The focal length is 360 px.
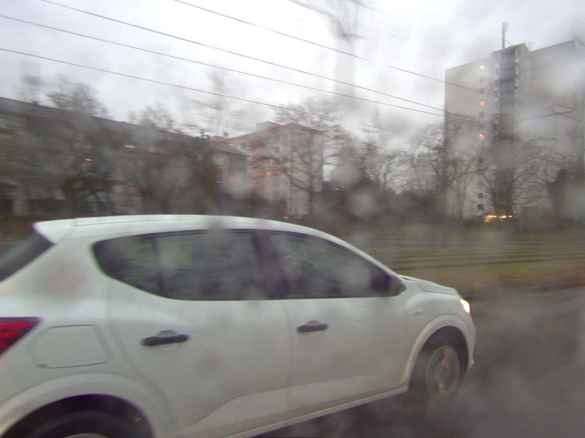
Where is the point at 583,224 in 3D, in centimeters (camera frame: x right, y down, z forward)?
(4214, 78, 5284)

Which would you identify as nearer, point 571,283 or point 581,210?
point 571,283

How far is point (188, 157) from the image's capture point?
106 ft

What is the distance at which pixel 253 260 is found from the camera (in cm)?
223

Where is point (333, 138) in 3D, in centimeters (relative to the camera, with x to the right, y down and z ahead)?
(76, -145, 679)

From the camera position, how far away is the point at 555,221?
51537mm

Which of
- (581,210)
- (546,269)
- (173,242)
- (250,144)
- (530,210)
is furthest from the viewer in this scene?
(581,210)

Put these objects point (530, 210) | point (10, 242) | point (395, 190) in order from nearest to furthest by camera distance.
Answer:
point (10, 242) < point (395, 190) < point (530, 210)

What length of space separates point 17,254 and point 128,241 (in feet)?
1.61

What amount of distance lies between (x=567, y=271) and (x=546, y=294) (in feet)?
10.5

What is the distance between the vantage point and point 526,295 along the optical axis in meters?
7.73

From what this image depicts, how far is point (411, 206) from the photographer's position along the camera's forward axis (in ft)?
129

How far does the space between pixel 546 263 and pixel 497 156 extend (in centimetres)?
1538

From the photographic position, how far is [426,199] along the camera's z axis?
41.5 metres

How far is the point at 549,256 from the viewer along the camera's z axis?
15.2m

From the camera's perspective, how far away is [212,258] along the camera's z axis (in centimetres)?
210

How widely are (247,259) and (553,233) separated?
178 feet

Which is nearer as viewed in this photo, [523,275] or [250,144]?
[523,275]

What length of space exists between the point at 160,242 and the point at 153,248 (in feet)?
0.18

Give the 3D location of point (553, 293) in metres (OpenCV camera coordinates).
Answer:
(5.89, 1.61, 8.21)

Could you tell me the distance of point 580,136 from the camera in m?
30.2

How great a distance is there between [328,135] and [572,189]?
32.5 m

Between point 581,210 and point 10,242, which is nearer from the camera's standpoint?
point 10,242
